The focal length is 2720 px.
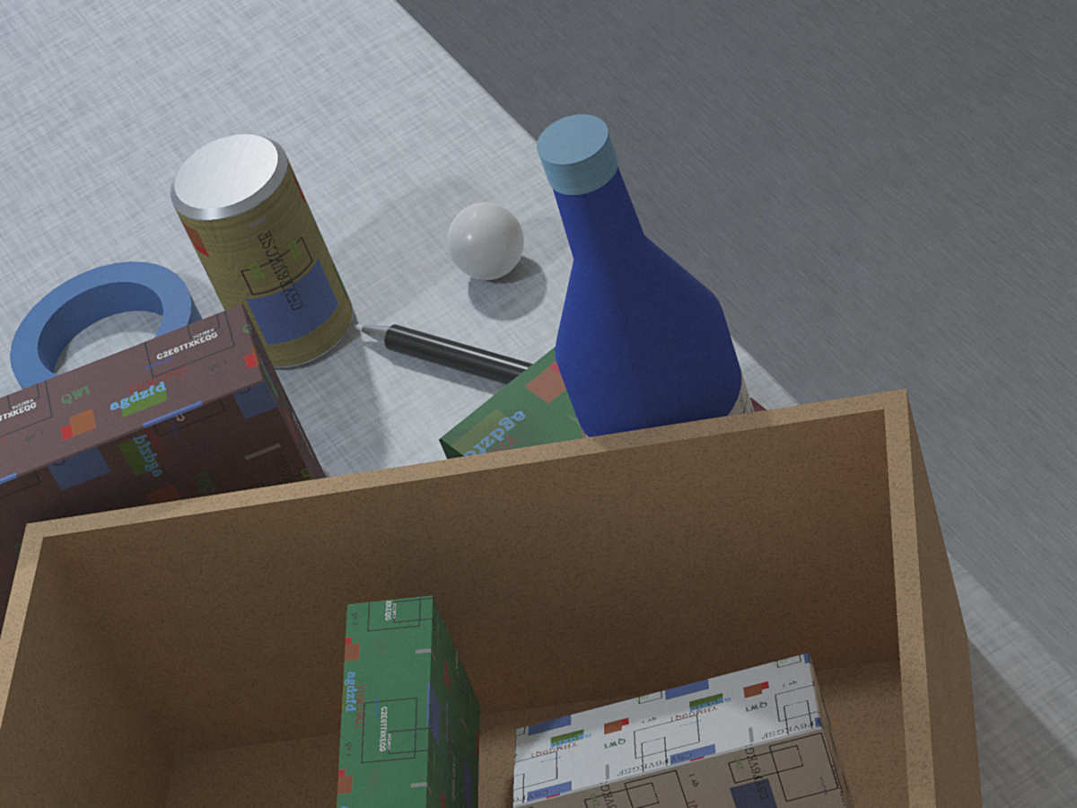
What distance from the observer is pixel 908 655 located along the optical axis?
104.6 centimetres

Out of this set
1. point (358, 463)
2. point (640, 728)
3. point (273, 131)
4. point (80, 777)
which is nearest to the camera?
point (640, 728)

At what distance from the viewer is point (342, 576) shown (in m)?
1.232

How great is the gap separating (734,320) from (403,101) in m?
0.898

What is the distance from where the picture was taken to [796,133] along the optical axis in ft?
8.730

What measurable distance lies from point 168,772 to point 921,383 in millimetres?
1198

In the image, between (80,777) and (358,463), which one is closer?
(80,777)

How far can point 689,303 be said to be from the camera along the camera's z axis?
3.799 feet

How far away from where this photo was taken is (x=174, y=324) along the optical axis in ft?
5.012

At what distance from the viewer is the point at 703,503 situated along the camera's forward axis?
1185 mm

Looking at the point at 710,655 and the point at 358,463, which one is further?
the point at 358,463

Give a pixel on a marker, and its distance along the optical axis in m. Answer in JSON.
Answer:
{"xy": [446, 352], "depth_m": 1.468}

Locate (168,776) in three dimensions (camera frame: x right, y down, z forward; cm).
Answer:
(-18.0, 18.1, 132.3)

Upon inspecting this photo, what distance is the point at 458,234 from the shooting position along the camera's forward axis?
1.494 m

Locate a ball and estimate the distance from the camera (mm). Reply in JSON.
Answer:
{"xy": [485, 241], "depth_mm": 1488}

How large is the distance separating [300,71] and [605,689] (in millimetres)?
570

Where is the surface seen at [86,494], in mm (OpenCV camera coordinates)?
(-205, 41, 1236)

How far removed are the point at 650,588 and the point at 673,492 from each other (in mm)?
66

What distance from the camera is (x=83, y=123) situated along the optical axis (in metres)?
1.725
